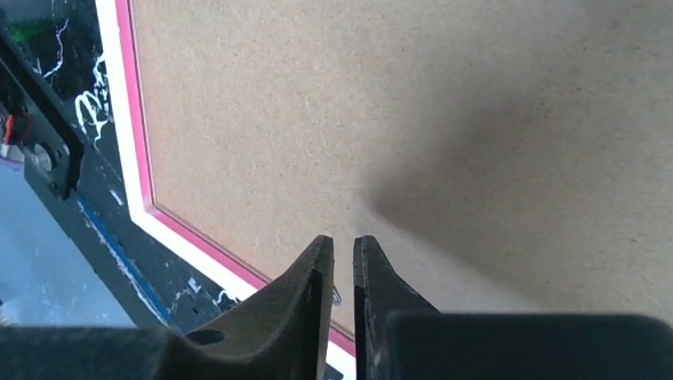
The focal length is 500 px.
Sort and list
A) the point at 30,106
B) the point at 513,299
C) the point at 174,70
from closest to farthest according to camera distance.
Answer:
the point at 513,299, the point at 174,70, the point at 30,106

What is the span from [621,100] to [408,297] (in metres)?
0.064

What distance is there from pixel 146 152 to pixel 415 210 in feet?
0.492

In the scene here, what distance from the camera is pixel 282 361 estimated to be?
7.5 cm

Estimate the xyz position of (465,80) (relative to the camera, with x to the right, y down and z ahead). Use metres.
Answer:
(0.033, -0.028, 0.126)

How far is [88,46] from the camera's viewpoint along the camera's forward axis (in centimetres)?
26.5

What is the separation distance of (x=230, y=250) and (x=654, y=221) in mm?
175

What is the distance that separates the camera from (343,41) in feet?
0.477

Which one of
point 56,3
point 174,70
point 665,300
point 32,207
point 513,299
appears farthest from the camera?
point 32,207

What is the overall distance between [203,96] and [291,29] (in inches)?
2.35

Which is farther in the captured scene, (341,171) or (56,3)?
(56,3)

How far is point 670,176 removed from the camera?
0.340ft

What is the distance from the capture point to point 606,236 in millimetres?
118

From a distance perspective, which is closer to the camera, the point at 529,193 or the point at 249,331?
the point at 249,331

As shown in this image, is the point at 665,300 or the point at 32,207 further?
the point at 32,207

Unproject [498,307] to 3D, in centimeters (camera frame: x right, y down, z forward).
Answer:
(4.9, 3.6, 14.8)

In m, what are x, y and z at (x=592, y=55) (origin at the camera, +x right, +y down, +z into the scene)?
(0.056, -0.029, 0.104)

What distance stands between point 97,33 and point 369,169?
0.577ft

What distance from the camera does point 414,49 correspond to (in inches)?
5.17

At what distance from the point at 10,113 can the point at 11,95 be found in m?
0.016

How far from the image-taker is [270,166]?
0.190 meters

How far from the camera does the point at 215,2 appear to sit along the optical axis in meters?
0.173

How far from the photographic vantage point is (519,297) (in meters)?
0.141
